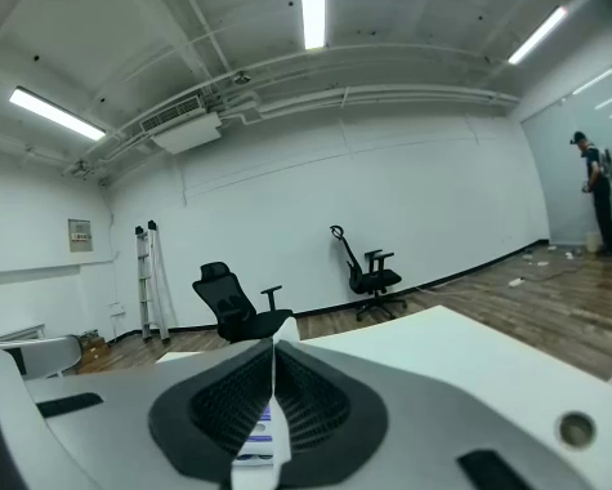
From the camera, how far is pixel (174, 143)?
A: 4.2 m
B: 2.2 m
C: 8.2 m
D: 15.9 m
B: 2.2 m
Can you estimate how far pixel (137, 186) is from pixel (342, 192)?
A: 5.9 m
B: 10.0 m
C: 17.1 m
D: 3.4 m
D: 3.4 m
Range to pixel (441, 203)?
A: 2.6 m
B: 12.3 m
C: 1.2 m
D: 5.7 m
A: 2.6 m
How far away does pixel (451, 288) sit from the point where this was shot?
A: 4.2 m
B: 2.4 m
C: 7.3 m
B: 2.4 m
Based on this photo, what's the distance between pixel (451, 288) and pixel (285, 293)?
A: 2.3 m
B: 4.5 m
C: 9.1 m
A: 2.3 m
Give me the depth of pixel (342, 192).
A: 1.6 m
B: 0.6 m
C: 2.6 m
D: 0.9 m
C: 2.6 m
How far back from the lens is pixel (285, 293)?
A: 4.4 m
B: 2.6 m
B: 2.6 m
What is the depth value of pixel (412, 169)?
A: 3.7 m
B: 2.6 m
B: 2.6 m
